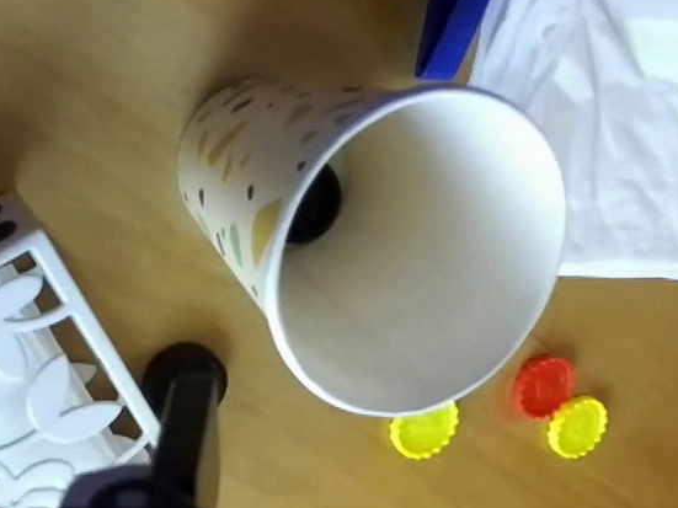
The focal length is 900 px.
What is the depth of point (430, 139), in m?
0.27
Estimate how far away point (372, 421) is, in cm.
39.5
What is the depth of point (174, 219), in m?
0.32
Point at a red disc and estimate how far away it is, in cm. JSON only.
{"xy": [543, 383], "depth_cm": 42.4}
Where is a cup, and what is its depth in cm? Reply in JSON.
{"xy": [373, 198], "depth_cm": 30.9}
